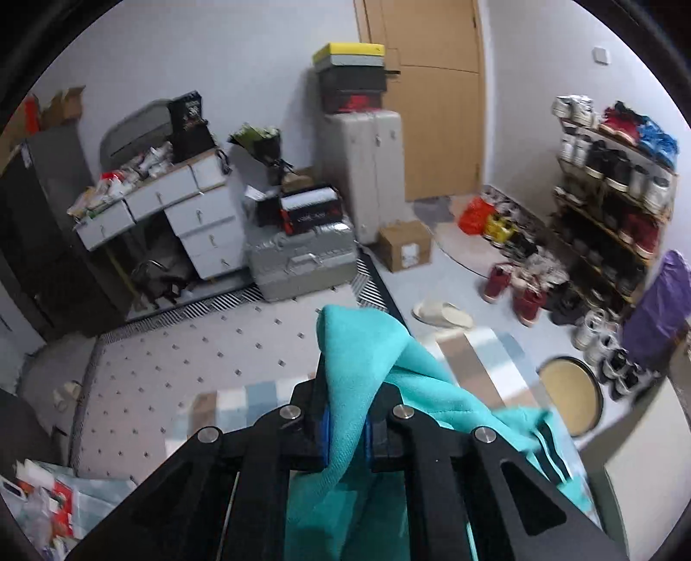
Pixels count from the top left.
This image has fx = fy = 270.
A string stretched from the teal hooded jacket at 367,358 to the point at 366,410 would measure 0.023 m.
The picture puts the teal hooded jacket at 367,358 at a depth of 0.100 m.
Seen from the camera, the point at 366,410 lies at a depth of 0.082 m.
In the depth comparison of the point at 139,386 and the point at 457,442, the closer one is the point at 457,442.
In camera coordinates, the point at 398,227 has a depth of 1.048 m.
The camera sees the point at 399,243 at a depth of 0.973 m.
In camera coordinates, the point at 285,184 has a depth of 0.983 m.
